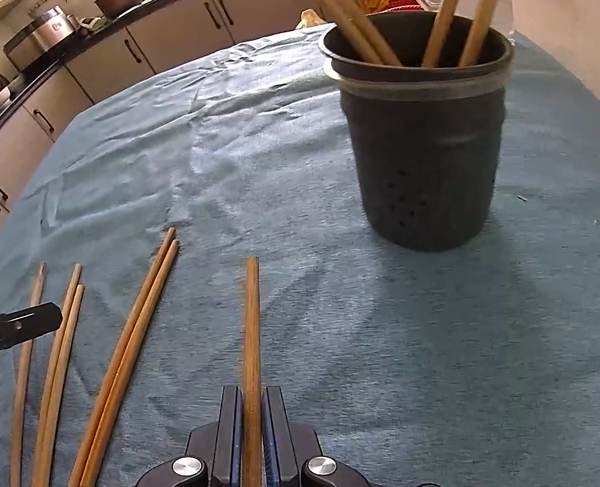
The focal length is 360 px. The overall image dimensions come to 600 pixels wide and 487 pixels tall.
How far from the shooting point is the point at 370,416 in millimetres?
131

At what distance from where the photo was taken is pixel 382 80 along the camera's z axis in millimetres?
112

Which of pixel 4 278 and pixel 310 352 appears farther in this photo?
pixel 4 278

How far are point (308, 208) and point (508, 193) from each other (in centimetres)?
12.5

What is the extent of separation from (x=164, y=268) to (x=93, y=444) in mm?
114

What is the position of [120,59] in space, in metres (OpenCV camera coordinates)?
(-0.712, -0.832, 1.234)

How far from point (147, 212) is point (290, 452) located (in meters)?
0.225

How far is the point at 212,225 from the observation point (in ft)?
0.739

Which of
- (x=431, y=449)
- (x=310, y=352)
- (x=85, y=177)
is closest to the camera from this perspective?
(x=431, y=449)

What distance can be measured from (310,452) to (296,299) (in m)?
0.101

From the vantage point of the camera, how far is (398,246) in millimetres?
182

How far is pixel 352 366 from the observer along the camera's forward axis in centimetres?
14.8

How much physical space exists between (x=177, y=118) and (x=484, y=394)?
363 mm

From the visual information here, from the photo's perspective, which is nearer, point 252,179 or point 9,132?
point 252,179

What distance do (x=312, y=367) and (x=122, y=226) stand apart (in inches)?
7.54

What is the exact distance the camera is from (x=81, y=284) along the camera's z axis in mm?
223

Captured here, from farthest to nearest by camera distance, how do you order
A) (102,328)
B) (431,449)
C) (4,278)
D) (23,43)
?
(23,43), (4,278), (102,328), (431,449)

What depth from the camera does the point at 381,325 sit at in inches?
6.17

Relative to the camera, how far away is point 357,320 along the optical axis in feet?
0.528

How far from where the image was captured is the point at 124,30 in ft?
3.731

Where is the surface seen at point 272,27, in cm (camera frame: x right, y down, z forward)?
(-7.2, -85.7, 120.9)

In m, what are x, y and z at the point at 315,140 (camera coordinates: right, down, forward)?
(0.013, -0.077, 0.255)
